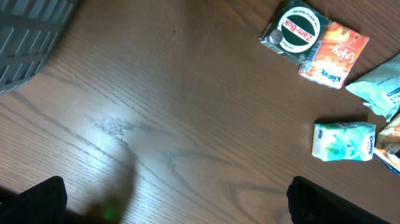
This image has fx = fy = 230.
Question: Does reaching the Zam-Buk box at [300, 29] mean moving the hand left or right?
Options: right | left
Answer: right

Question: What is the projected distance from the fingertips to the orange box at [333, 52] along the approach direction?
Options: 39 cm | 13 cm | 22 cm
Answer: 22 cm

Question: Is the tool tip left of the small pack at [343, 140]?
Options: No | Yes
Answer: Yes

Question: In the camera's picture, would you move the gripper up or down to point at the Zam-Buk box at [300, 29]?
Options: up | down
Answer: up

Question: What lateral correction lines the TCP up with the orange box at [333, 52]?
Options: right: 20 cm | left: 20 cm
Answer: right: 20 cm

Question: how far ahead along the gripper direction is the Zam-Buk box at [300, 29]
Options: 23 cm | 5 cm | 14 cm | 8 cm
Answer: 23 cm

